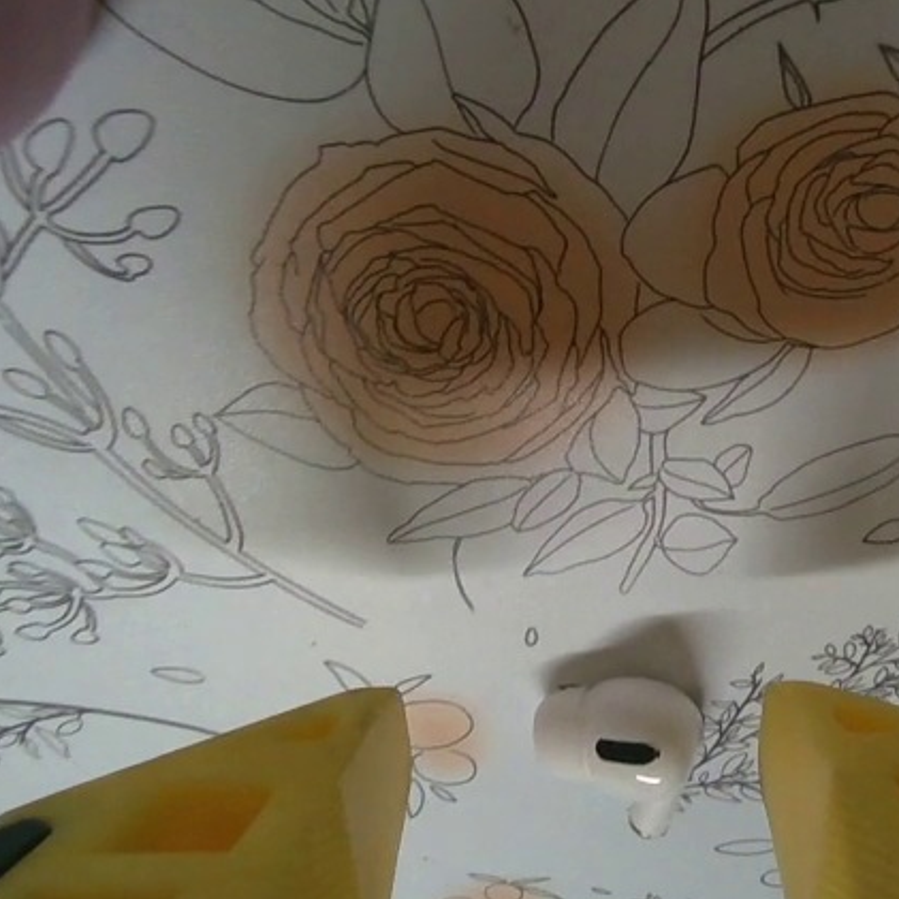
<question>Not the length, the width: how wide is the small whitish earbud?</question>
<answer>Around 2.0 cm</answer>
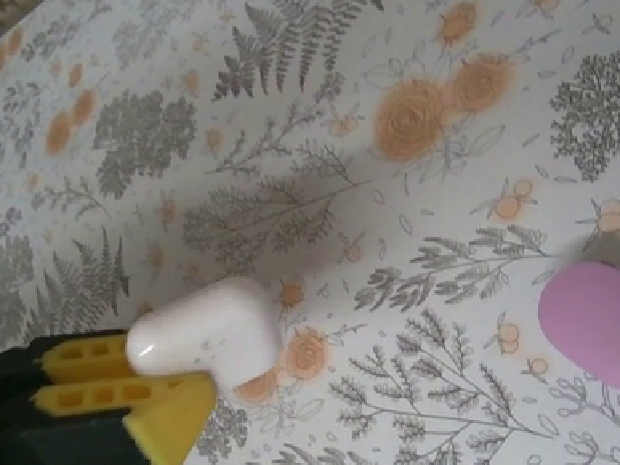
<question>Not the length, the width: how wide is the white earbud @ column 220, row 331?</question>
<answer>Around 5.5 cm</answer>
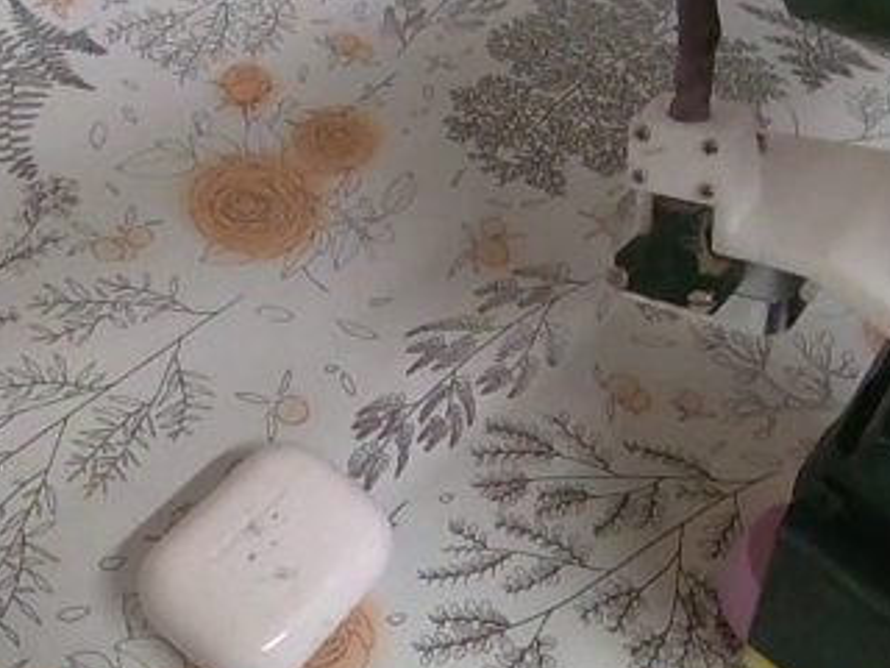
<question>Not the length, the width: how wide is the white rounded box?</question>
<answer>Around 5.6 cm</answer>
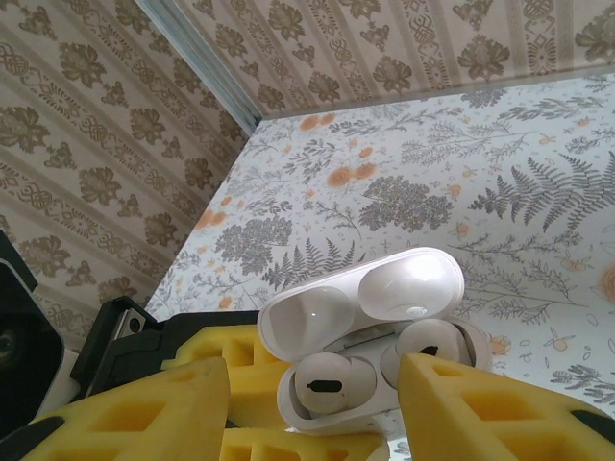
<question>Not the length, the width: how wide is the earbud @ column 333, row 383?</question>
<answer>Around 1.4 cm</answer>
